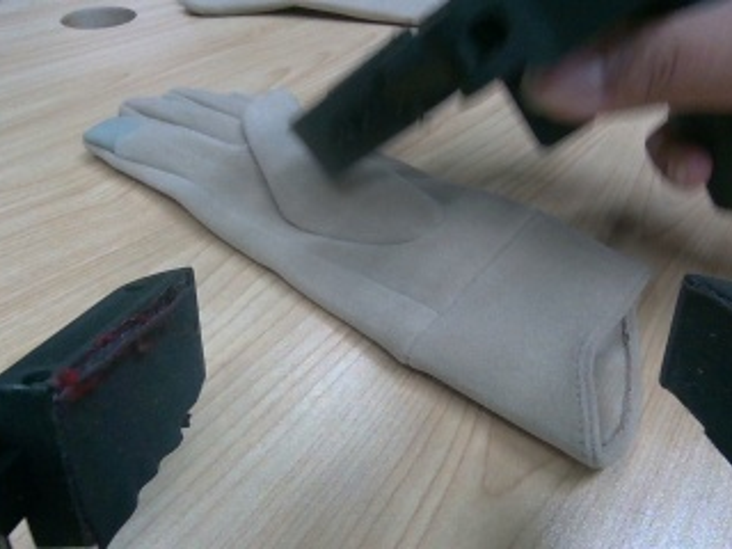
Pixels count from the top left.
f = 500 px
**Question:** whats closer to the camera point 536,81 or point 609,369
**Answer:** Point 536,81

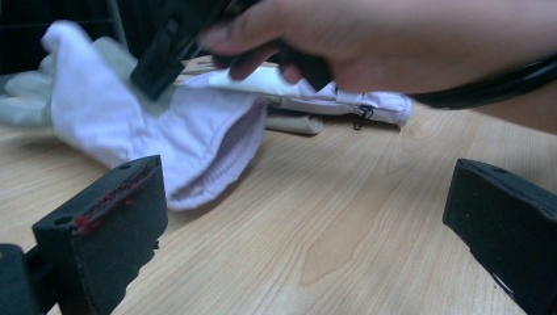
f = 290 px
**Question:** whats closer to the camera point 317,127 or point 154,288
**Answer:** Point 154,288

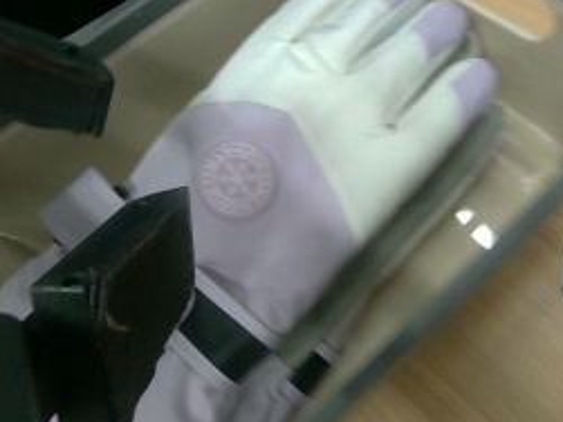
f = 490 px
**Question:** whats closer to the camera point 514,129 or point 256,176
**Answer:** Point 256,176

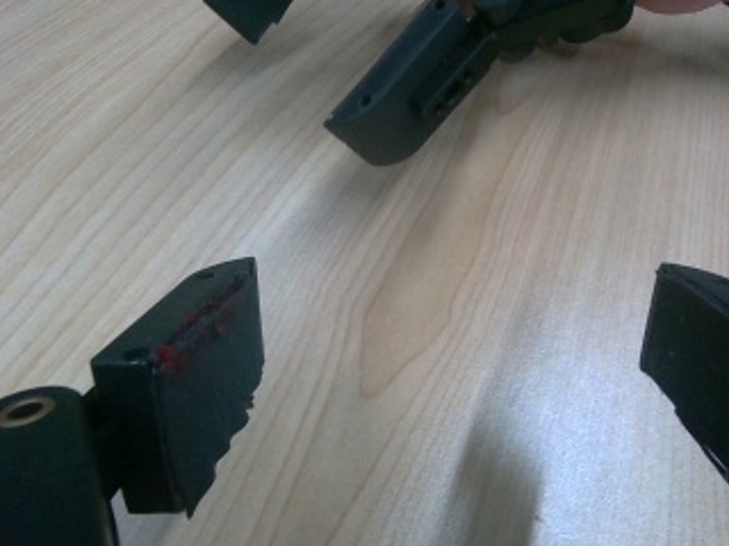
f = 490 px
**Question:** whats closer to the camera point 324,164 or point 151,246
**Answer:** Point 151,246

